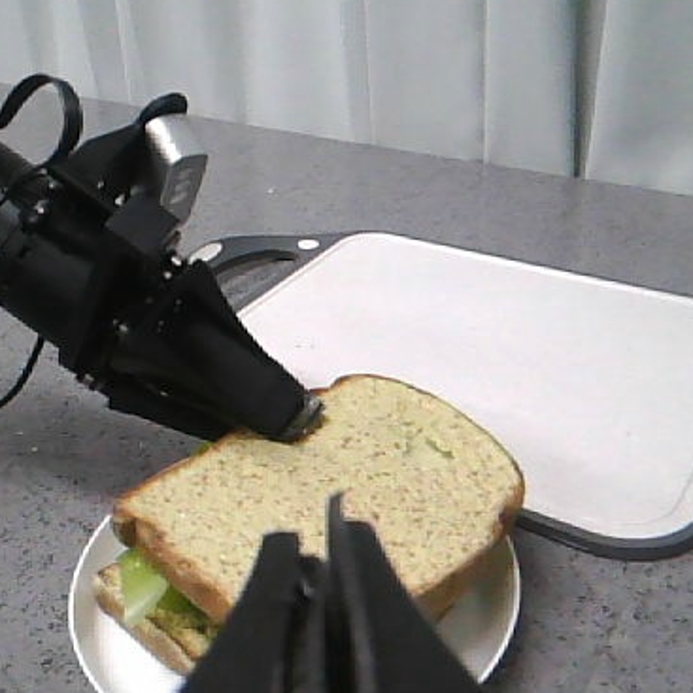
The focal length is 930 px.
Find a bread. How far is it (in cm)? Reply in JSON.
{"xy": [420, 471], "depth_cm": 37.1}
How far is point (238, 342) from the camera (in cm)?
38.4
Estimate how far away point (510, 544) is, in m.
0.39
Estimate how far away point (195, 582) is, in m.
0.33
